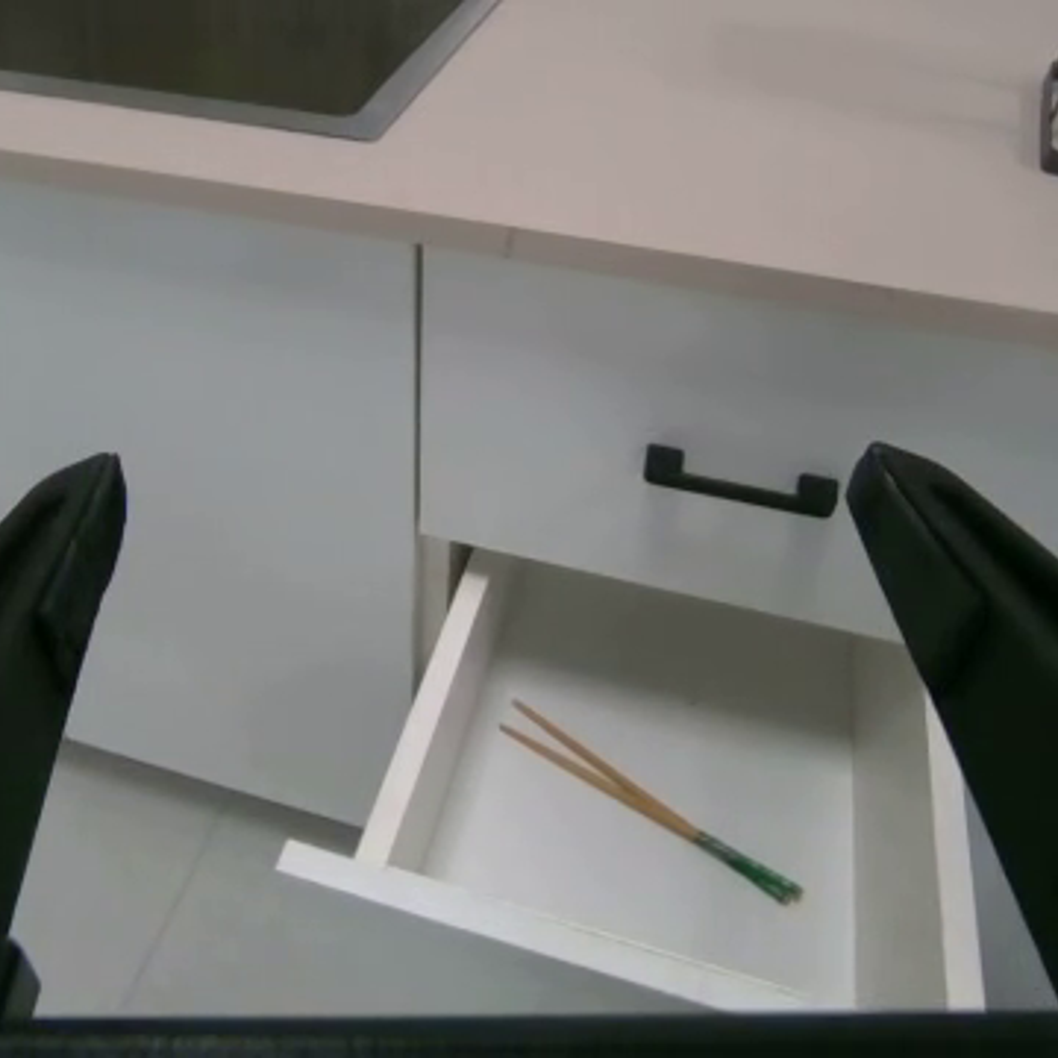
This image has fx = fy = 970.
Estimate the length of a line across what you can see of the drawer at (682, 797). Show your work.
Physical size ≈ 32.4 cm
Endpoints: (403, 734), (967, 863)
Size in the image = √((967 − 403)² + (863 − 734)²) = 579 px
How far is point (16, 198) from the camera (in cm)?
54.4
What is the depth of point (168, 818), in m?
1.03
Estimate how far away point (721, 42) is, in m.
0.67
